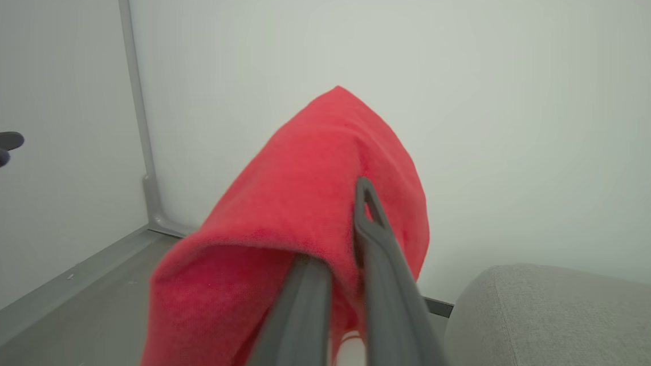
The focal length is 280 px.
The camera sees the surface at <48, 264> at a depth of 707 millimeters.
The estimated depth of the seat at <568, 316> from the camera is 337 millimeters.
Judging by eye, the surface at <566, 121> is 535 millimeters from the camera.
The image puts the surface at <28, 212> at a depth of 665 millimeters.
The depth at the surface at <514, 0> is 507 millimeters.
